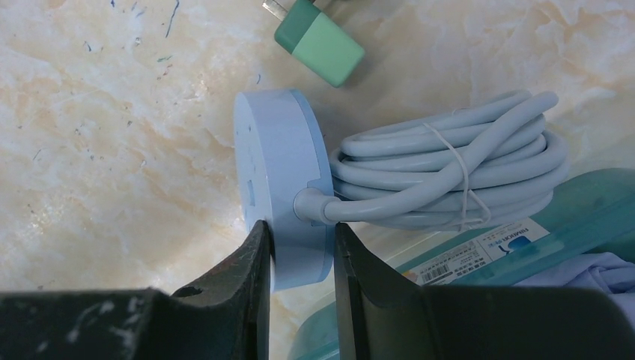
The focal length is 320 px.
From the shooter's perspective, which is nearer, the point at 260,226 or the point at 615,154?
the point at 260,226

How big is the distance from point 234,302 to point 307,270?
3.16 inches

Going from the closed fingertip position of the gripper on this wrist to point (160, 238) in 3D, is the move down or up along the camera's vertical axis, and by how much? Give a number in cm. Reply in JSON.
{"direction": "down", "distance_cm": 2.5}

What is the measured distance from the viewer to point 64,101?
228 millimetres

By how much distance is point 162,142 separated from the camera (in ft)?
0.768

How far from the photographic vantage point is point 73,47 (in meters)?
0.215

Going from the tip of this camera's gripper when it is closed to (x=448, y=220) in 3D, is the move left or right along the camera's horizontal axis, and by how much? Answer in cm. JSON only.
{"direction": "right", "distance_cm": 5.6}

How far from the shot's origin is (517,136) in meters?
0.123

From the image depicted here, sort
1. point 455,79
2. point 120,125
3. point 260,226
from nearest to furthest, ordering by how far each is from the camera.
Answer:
point 260,226
point 455,79
point 120,125

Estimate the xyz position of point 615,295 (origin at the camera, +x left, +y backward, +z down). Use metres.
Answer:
(-0.189, -0.204, 0.072)

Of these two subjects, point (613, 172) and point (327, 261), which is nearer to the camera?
point (327, 261)

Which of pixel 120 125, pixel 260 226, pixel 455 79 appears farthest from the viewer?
pixel 120 125

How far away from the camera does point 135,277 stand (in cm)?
27.4

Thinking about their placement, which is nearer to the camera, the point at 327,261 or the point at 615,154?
the point at 327,261

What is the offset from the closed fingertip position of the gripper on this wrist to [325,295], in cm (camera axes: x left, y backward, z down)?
(-1.0, -12.2, 7.5)

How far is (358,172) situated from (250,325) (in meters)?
0.076

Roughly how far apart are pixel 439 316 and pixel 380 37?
20.0 centimetres

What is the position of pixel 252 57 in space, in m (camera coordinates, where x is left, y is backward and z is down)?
(0.043, -0.212, -0.082)

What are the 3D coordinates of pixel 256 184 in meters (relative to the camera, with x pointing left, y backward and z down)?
(0.029, -0.152, 0.001)

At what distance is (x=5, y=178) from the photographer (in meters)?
0.250

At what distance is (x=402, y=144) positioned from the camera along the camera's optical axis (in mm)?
133

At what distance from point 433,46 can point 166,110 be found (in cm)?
18.5

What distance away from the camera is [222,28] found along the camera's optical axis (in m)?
0.207

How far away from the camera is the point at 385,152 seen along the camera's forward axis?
13.7 centimetres

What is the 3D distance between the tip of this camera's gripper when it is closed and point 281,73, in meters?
0.115

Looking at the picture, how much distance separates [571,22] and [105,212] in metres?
0.352

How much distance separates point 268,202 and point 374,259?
0.052 meters
